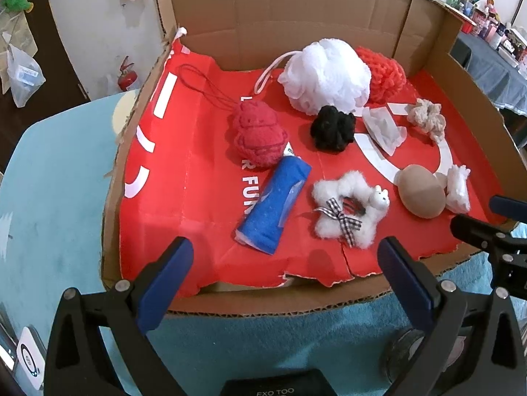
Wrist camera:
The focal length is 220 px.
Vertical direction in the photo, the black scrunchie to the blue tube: down.
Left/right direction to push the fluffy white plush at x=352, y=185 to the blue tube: left.
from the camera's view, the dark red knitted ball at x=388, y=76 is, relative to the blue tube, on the right.
